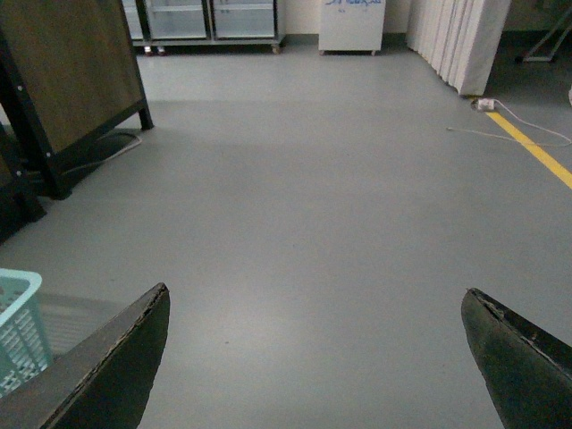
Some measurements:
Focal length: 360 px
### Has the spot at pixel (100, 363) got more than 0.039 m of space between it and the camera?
yes

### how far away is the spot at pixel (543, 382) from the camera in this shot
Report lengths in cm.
7 cm

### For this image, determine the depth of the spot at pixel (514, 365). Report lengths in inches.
3 in

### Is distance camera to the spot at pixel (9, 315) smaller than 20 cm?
no

